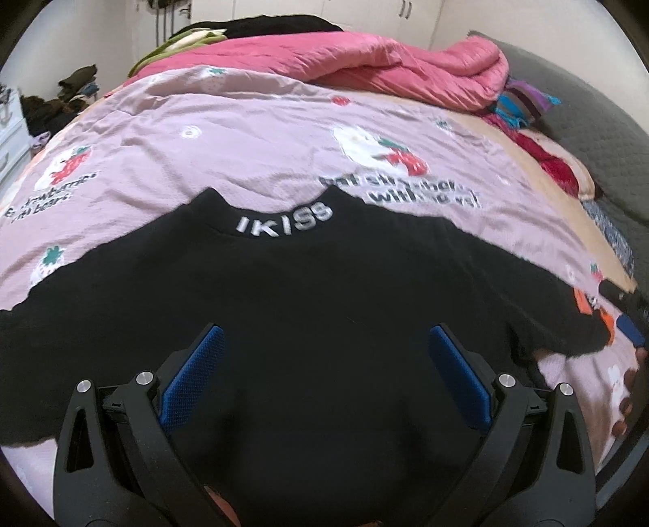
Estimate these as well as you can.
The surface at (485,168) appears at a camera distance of 42.0 cm.
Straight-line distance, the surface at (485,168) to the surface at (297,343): 50.6 cm.
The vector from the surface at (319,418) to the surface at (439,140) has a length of 53.8 cm.
